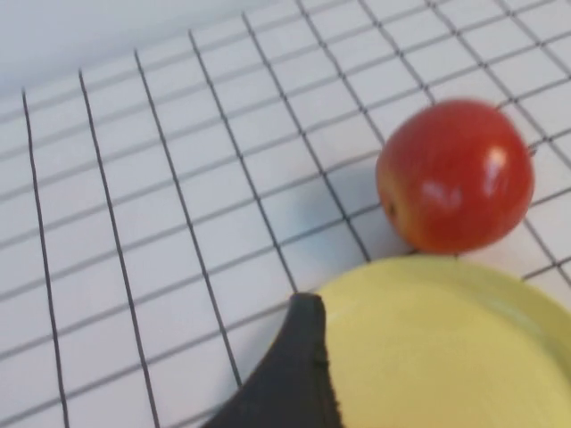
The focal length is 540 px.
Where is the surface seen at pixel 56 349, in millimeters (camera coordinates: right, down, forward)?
(-141, 81, 341)

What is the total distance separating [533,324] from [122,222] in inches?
10.64

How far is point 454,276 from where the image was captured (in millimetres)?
309

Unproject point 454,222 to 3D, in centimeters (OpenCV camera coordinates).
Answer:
(9.0, 0.1, 28.1)

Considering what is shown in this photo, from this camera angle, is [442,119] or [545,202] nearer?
[442,119]

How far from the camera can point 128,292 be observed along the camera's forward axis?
354 mm

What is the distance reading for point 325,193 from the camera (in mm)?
370

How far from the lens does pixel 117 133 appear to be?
43.0cm

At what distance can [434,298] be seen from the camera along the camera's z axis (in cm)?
31.2

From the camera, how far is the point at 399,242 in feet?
1.114

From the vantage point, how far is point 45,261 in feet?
1.236

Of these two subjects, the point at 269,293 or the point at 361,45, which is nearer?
the point at 269,293

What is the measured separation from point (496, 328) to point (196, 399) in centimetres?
17.3

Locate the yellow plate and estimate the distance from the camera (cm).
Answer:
(446, 347), 29.9 cm

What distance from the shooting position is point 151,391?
31.7 centimetres

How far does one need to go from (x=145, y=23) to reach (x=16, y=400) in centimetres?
31.7

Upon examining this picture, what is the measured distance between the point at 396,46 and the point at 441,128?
17.4cm
